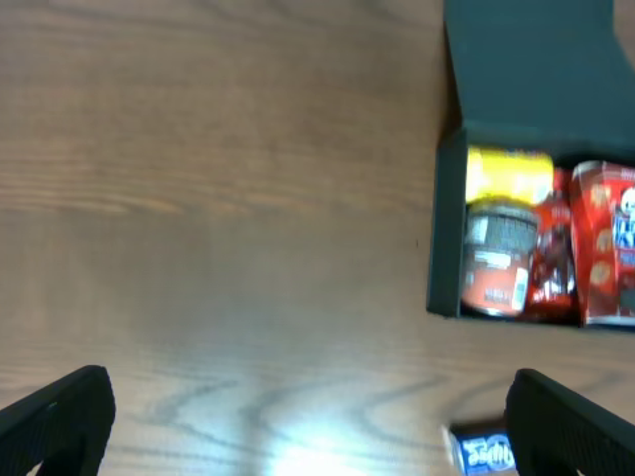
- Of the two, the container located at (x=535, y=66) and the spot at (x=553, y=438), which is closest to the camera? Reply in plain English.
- Of the container located at (x=535, y=66) and the spot at (x=553, y=438), nearest the camera position is the spot at (x=553, y=438).
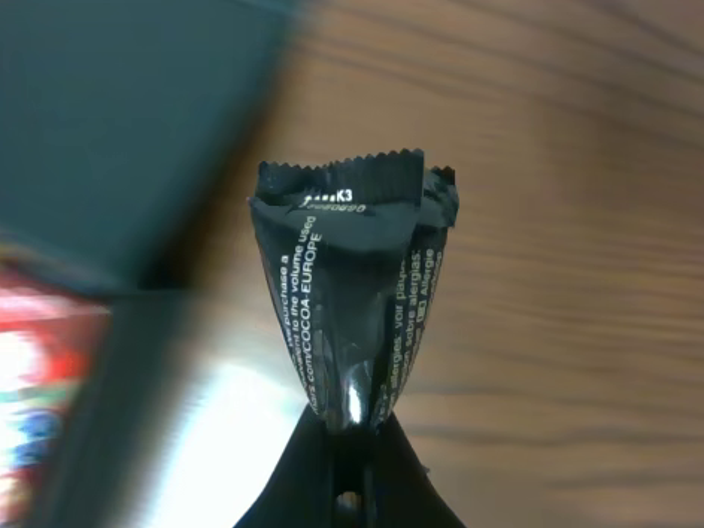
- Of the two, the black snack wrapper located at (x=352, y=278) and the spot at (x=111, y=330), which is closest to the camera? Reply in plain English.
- Of the black snack wrapper located at (x=352, y=278) and the spot at (x=111, y=330), nearest the camera position is the black snack wrapper located at (x=352, y=278).
